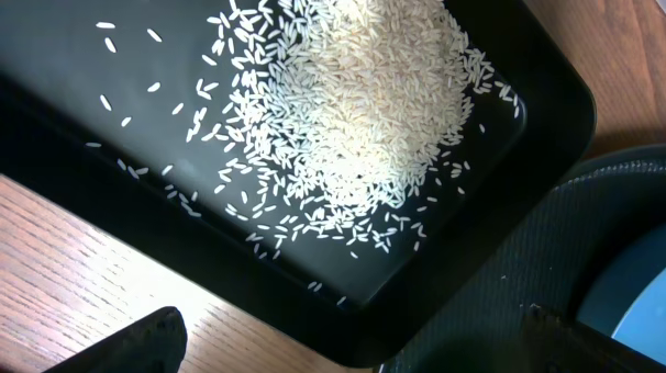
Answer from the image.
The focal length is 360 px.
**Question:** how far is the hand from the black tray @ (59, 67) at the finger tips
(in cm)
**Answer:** 17.2cm

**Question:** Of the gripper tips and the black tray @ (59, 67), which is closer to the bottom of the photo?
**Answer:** the gripper tips

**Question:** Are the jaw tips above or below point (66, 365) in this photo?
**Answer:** above

